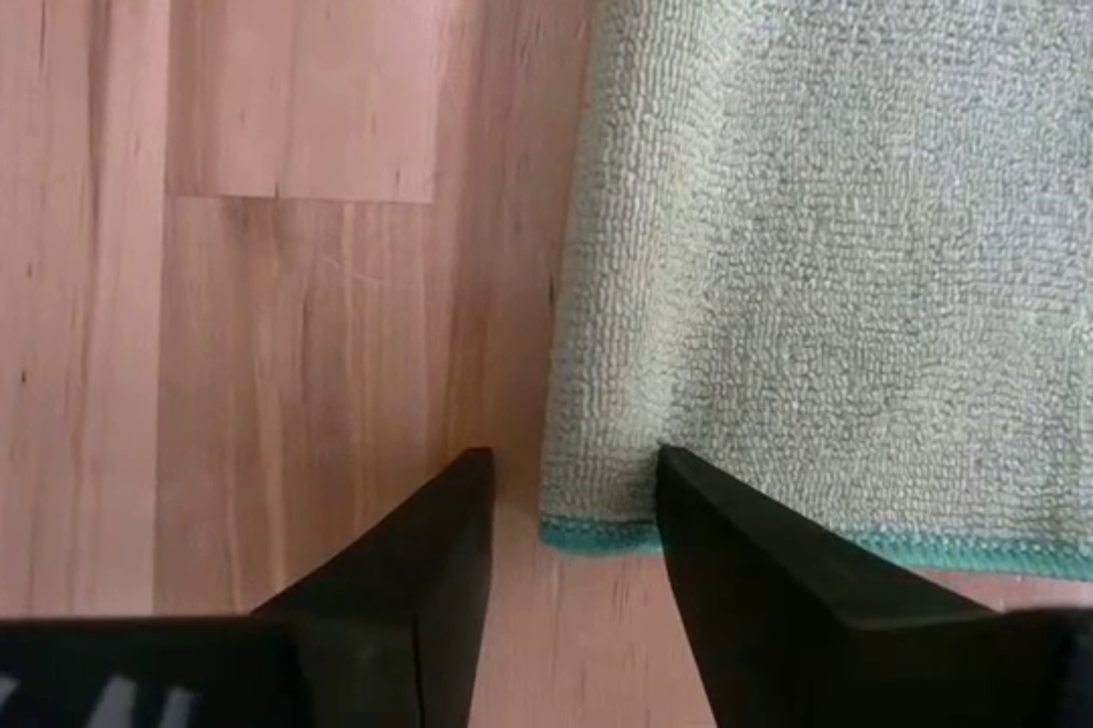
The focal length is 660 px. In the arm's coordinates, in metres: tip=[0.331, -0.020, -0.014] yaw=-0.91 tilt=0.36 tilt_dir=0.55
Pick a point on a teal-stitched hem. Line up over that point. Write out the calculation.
Teal-stitched hem: pixel (581, 536)
Spot straight below the gripper: (584, 478)
Offset right in the image ≈ 0.000 m
Offset up in the image ≈ -0.009 m
Image right, in the arm's axes = (cos(yaw), sin(yaw)) = (cos(-0.91), sin(-0.91)) = (0.614, -0.790)
Image up, in the arm's axes = (-sin(yaw), cos(yaw)) = (0.790, 0.614)
Move = offset right * image right + offset up * image up = 0.000 * (0.614, -0.790) + (-0.009) * (0.790, 0.614) = (-0.007, -0.006) m
Goal = tip + move = (0.331, -0.020) + (-0.007, -0.006) = (0.324, -0.026) m
Distance to move = sqrt((-0.007)^2 + (-0.006)^2) = 0.009 m
Lined up before moving (within 0.02 m)? 0.009 < 0.02, so yes
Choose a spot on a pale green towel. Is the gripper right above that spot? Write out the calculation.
Pale green towel: pixel (857, 316)
Spot straight below the gripper: (584, 478)
Offset right in the image ≈ 0.049 m
Offset up in the image ≈ 0.028 m
Image right, in the arm's axes = (cos(yaw), sin(yaw)) = (cos(-0.91), sin(-0.91)) = (0.614, -0.790)
Image up, in the arm's axes = (-sin(yaw), cos(yaw)) = (0.790, 0.614)
Move = offset right * image right + offset up * image up = 0.049 * (0.614, -0.790) + 0.028 * (0.790, 0.614) = (0.052, -0.022) m
Goal = tip + move = (0.331, -0.020) + (0.052, -0.022) = (0.383, -0.042) m
Distance to move = sqrt(0.052^2 + (-0.022)^2) = 0.056 m
Lined up (within 0.02 m)? 0.056 >= 0.02, so no
